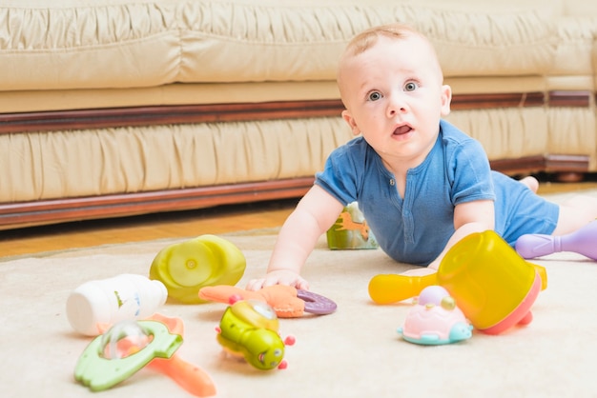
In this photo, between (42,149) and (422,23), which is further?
(422,23)

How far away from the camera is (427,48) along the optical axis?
1174 millimetres

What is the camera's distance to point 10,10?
5.11 feet

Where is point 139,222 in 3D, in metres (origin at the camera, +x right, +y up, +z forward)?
(-0.35, -0.05, 1.85)

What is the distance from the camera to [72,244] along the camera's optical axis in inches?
62.9

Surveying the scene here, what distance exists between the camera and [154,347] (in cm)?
77

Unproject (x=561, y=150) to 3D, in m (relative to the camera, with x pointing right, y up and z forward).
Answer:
(0.74, 0.14, 2.35)

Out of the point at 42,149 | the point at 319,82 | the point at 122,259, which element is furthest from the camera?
the point at 319,82

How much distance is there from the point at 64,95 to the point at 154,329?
95 cm

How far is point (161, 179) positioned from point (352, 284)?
0.71m

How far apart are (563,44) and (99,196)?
1.37m

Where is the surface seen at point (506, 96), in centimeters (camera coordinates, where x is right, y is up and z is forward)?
(57, 28, 226)

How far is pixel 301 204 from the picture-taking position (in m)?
1.25

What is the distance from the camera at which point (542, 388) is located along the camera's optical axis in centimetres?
73

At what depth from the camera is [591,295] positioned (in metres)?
1.05

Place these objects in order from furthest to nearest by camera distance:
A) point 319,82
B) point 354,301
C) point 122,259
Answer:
point 319,82
point 122,259
point 354,301

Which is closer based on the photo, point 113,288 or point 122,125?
point 113,288

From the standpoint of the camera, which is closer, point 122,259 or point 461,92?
point 122,259

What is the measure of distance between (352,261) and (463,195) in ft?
0.82

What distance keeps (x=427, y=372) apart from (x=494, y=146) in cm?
153

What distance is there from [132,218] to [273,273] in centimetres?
86

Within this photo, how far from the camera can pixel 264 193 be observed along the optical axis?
1.91 m

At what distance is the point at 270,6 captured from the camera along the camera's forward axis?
184cm
